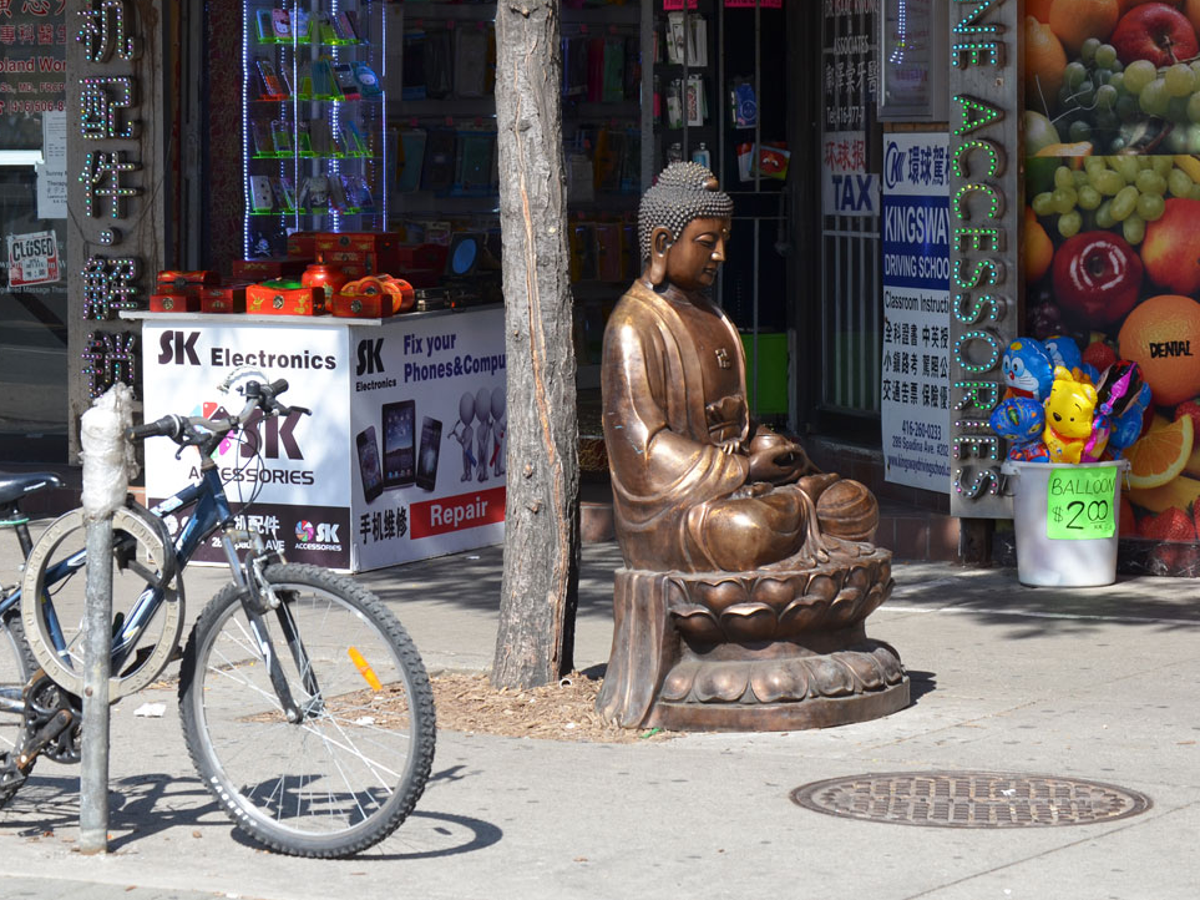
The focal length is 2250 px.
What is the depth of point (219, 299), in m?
10.21
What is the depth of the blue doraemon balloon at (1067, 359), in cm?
966.4
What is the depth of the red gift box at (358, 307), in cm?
984.4
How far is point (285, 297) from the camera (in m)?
10.05
